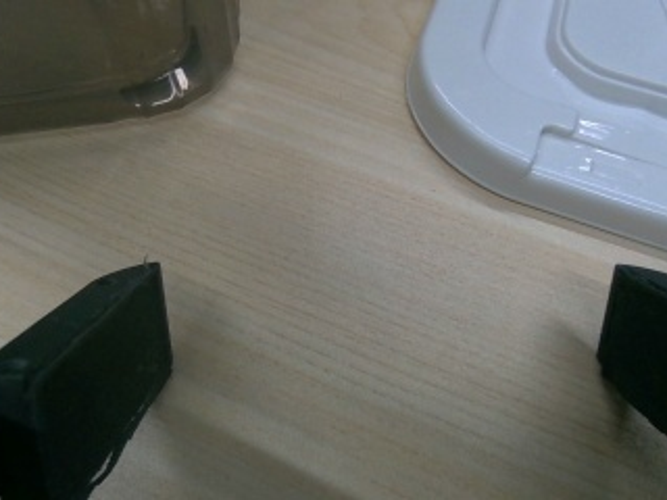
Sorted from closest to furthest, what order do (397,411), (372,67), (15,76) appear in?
1. (397,411)
2. (15,76)
3. (372,67)

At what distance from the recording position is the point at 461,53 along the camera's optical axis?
12.1cm

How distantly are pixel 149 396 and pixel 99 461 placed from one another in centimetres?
1.4

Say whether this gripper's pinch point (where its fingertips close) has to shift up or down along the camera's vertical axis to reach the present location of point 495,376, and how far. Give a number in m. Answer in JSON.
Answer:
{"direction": "down", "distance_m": 0.020}

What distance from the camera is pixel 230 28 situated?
131 mm

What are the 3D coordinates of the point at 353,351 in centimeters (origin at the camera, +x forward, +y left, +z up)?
(9.8, -0.4, -2.2)

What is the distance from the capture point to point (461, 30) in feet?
0.408

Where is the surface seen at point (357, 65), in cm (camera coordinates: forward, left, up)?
(13.8, -0.7, 5.6)

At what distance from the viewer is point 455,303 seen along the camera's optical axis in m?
0.103

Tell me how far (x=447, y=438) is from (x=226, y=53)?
117 mm

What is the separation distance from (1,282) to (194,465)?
6.5cm

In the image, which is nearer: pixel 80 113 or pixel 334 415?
pixel 334 415

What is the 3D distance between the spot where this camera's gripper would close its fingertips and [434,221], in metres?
0.019

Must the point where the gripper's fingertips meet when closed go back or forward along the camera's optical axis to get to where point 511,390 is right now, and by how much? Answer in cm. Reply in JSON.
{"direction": "back", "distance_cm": 1.9}

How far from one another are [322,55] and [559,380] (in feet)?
0.366

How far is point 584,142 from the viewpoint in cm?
10.9

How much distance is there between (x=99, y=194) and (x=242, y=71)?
0.055 metres

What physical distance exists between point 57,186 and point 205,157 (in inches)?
1.54

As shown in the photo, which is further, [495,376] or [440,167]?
[440,167]

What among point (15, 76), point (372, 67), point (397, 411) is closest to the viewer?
point (397, 411)

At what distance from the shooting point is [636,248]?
10.8 centimetres

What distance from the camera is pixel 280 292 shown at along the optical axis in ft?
0.344

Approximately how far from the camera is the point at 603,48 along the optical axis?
12.0 cm

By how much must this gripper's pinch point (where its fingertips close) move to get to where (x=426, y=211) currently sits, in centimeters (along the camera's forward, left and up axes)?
(0.2, -1.2, 1.6)

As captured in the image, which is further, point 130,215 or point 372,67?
point 372,67

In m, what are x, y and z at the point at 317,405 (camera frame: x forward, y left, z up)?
(0.093, 0.003, -0.032)

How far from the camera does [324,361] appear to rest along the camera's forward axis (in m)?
0.097
